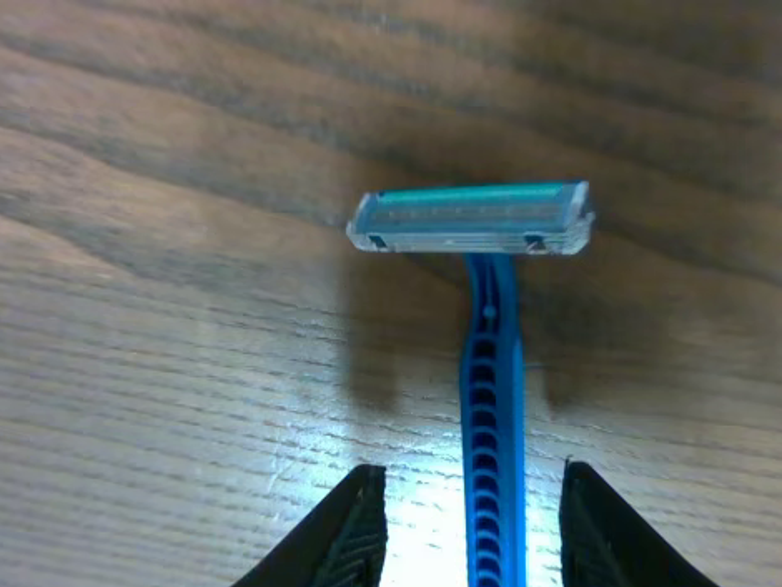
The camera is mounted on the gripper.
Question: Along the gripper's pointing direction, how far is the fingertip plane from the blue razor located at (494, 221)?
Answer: 0.014 m.

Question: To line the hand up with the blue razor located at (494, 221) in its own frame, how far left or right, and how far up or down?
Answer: 0.007 m to the right, 0.045 m up.

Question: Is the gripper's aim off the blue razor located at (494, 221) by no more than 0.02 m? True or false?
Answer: False.

